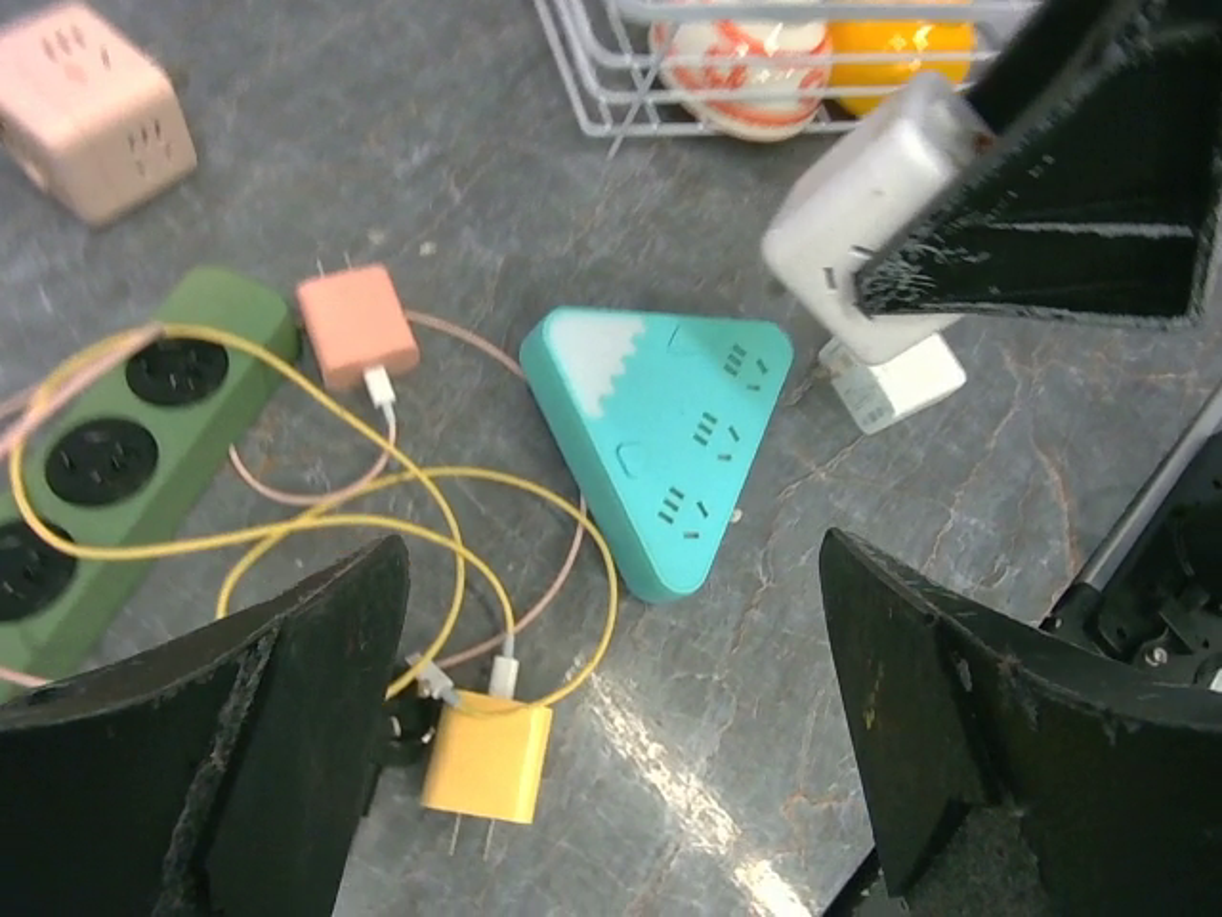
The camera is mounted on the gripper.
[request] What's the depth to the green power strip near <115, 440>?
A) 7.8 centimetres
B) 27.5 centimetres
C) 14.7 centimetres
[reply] B
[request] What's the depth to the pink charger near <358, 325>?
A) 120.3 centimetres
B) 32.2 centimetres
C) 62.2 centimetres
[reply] B
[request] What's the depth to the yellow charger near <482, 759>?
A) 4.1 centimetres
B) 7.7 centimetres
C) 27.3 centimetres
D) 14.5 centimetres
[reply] C
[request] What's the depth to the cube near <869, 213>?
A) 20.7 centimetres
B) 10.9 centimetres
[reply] A
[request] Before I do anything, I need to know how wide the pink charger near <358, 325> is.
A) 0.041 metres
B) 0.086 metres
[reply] A
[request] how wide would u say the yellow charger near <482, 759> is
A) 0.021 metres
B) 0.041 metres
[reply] B
